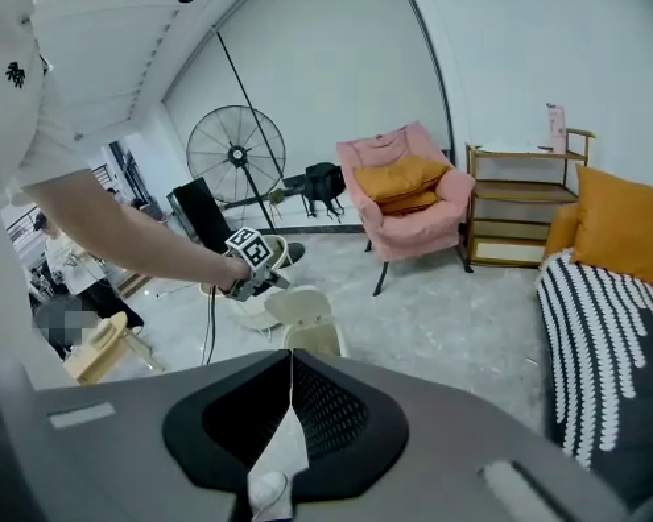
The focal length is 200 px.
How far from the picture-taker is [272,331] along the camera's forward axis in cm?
122.2

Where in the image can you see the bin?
[304, 310]

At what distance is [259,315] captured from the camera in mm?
1102

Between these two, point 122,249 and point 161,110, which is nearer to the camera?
point 122,249

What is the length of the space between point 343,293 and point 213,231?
5.731 ft

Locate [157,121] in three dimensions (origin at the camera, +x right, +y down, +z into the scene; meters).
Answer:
(-2.653, -2.280, 2.106)

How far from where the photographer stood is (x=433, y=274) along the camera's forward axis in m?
1.251

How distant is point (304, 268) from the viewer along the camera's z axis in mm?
1715

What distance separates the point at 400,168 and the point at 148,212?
15.623 feet

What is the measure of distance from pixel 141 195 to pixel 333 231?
5.081 metres

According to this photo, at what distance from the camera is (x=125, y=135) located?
231.8cm

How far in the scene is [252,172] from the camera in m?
1.512

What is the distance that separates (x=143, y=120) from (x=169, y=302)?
341.1 cm

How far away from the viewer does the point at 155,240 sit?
25.7 cm

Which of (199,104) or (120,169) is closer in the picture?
(199,104)

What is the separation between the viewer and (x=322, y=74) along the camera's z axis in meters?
1.294

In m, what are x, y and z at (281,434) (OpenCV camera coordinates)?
(-0.174, 0.783, 0.720)

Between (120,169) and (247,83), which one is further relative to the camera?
(120,169)
